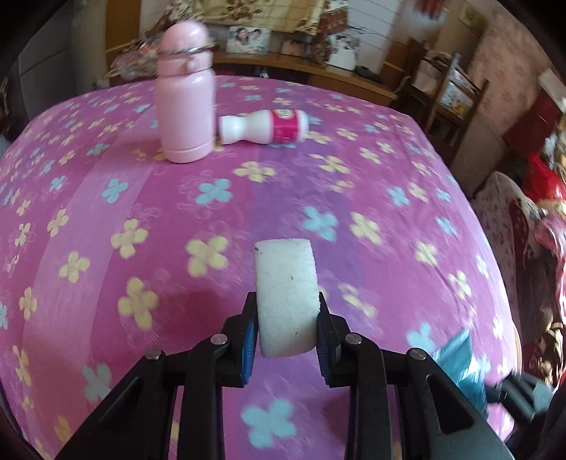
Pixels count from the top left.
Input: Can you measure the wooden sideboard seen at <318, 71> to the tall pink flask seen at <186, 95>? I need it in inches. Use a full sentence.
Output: The direct distance between the wooden sideboard seen at <318, 71> and the tall pink flask seen at <186, 95> works out to 46 inches.
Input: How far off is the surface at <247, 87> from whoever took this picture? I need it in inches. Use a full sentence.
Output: From the viewpoint of this photo, the surface at <247, 87> is 16 inches away.
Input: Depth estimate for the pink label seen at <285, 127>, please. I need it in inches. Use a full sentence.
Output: The depth at the pink label seen at <285, 127> is 10 inches.
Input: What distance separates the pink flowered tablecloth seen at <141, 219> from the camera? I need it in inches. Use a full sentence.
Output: The range from the camera to the pink flowered tablecloth seen at <141, 219> is 7 inches.
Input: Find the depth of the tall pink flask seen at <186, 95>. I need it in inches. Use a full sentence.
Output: By my estimate, the tall pink flask seen at <186, 95> is 6 inches from the camera.
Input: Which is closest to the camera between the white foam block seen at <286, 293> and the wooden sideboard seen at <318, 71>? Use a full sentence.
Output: Of the white foam block seen at <286, 293> and the wooden sideboard seen at <318, 71>, the lower depth value goes to the white foam block.
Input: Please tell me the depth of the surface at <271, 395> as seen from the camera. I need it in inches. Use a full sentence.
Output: The range from the camera to the surface at <271, 395> is 5 inches.
